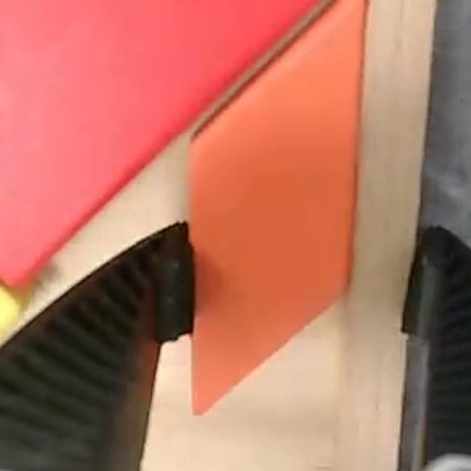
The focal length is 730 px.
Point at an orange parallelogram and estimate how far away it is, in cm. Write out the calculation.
Location: (277, 180)
Edges: (190, 194), (355, 203)
Apparent size = sqrt((355 - 190)^2 + (203 - 194)^2) = 165 px
Actual size ≈ 2.5 cm
Distance = focal length * actual size / apparent size = 730 * 2.5 / 165 = 11.1 cm
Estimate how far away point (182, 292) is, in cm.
11.1
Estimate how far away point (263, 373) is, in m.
0.129
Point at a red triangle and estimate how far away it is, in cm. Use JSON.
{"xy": [10, 94], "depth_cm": 10.7}
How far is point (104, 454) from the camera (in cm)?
8.0
